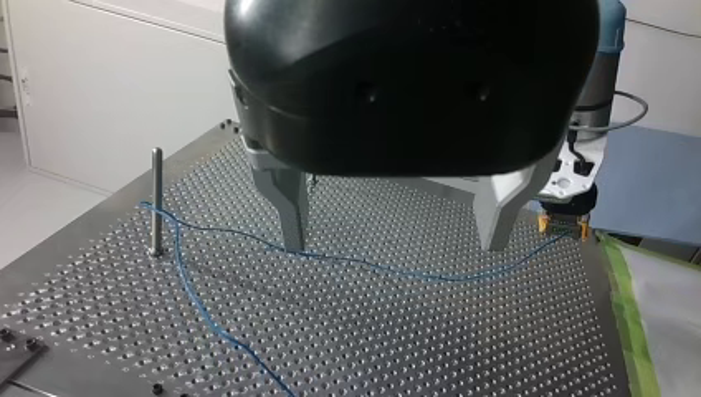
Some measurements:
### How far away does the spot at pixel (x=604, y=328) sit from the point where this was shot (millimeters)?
Close to 758 mm.

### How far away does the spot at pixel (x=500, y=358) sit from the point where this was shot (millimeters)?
Close to 655 mm.

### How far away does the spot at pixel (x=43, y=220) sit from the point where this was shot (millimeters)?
Close to 1715 mm.

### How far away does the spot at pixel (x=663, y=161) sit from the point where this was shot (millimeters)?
Close to 1226 mm.

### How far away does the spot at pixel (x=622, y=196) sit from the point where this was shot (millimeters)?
Close to 1109 mm.

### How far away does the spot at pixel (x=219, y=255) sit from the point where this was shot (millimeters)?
Close to 709 mm.

